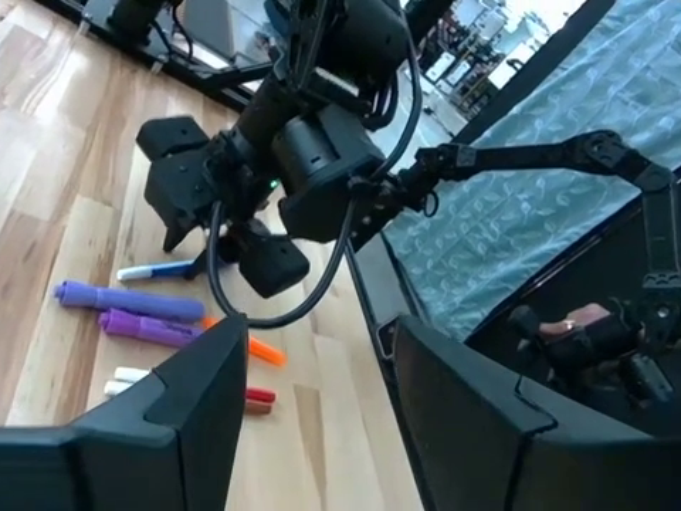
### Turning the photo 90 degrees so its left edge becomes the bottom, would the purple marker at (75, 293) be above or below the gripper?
below

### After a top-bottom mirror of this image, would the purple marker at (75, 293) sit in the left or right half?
left

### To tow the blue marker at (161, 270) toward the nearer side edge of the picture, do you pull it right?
no

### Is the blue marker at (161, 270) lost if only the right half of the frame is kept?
yes

